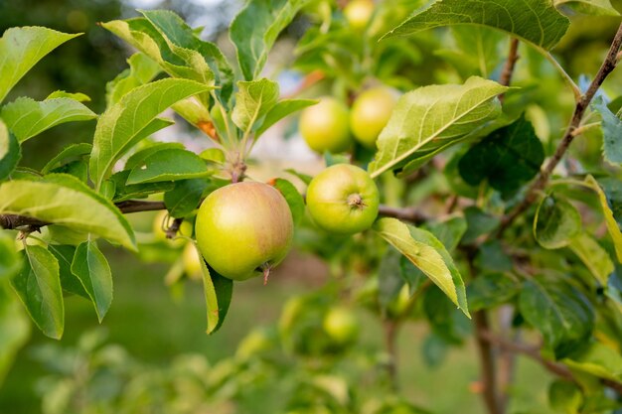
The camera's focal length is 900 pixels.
Which of the point at (43,112) and the point at (477,57) is at the greater distance from the camera?
That would be the point at (477,57).
Between the green leaf @ (434,121) and the point at (7,255), which is at greater depth?
the green leaf @ (434,121)
Relative to the camera, is the green apple @ (244,229) farther off than the point at (474,149)? True or false?
False
Report the point-to-point distance between the green apple @ (244,229) and the green leaf @ (434,121). Roughly is fine.
About 6 in.
